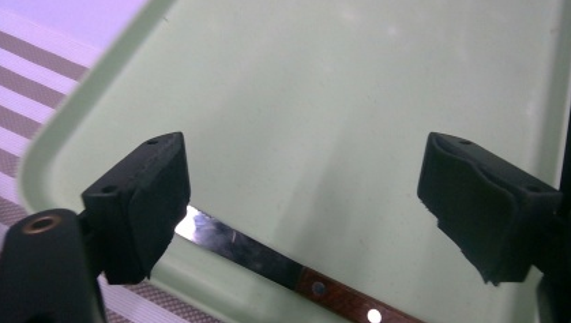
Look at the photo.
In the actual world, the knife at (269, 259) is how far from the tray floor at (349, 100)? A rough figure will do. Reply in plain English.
The knife at (269, 259) and the tray floor at (349, 100) sit about 11 centimeters from each other.

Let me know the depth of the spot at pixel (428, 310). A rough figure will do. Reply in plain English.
From the viewpoint of this photo, the spot at pixel (428, 310) is 15 centimeters away.

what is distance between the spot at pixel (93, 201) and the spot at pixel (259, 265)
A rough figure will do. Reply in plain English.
From the spot at pixel (93, 201) to the spot at pixel (259, 265) it is 10 centimeters.

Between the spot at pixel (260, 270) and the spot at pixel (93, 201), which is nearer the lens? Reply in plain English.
The spot at pixel (93, 201) and the spot at pixel (260, 270) differ in depth, and the closer of them is the spot at pixel (93, 201).

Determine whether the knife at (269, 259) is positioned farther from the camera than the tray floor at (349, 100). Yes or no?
No.

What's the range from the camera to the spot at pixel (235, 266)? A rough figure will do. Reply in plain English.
The distance from the camera to the spot at pixel (235, 266) comes out to 15 centimeters.

